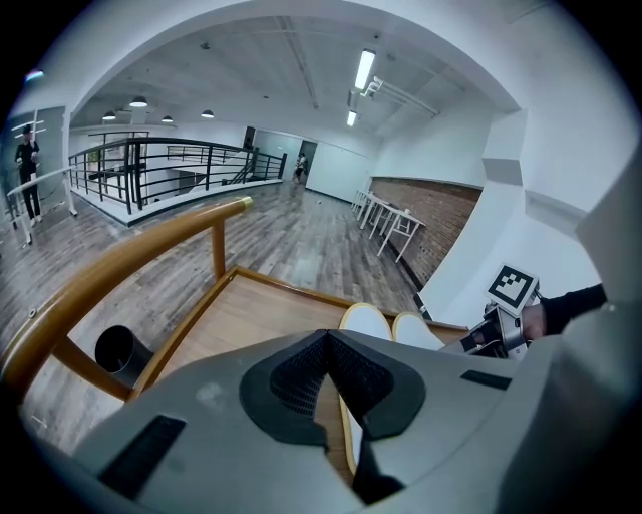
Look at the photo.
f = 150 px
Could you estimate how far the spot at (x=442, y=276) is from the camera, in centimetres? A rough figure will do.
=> ~129 centimetres
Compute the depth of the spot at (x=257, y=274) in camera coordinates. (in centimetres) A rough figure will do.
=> ~28 centimetres
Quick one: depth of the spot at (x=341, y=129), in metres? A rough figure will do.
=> ~4.53 metres
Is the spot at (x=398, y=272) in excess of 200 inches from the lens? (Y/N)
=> N
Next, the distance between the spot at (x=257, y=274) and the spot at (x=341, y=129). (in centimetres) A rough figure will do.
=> ~637 centimetres
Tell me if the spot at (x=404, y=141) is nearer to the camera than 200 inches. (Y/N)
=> Y
